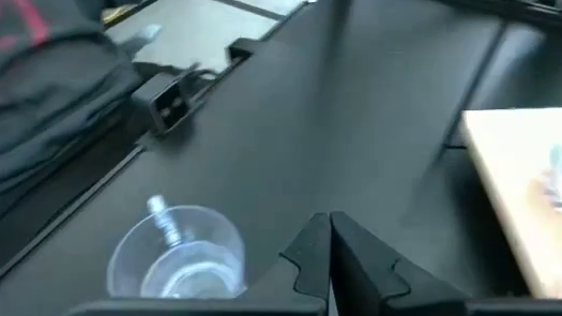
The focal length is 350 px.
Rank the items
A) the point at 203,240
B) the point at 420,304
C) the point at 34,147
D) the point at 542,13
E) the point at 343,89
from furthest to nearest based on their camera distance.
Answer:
the point at 34,147 → the point at 542,13 → the point at 343,89 → the point at 203,240 → the point at 420,304

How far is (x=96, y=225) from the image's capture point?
31.1 centimetres

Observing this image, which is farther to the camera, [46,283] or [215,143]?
[215,143]

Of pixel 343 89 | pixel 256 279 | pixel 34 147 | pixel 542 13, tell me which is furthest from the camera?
pixel 34 147

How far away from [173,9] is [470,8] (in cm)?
209.5

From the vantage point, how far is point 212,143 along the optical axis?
0.368m

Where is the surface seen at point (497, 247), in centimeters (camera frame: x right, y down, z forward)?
(18.1, 7.5, 28.0)

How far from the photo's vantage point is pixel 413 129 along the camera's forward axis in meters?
0.368

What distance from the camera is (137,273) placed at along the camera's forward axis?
0.219m

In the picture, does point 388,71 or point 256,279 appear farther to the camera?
point 388,71

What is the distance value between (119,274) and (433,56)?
0.431 metres

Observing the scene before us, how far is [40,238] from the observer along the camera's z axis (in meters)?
0.302

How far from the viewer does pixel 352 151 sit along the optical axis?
13.87 inches

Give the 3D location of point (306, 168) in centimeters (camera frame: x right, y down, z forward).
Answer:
(2.6, 1.1, 34.1)

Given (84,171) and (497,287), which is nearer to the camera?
(497,287)

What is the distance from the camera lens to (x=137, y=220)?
31.3cm

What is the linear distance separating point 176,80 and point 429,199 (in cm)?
27.2

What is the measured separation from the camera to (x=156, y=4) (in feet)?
7.454

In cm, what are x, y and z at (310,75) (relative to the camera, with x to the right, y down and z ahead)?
(3.7, -10.1, 42.9)

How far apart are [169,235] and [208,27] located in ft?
6.767

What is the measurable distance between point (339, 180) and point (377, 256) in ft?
0.854

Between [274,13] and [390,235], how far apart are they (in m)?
2.122

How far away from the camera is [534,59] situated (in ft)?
1.434
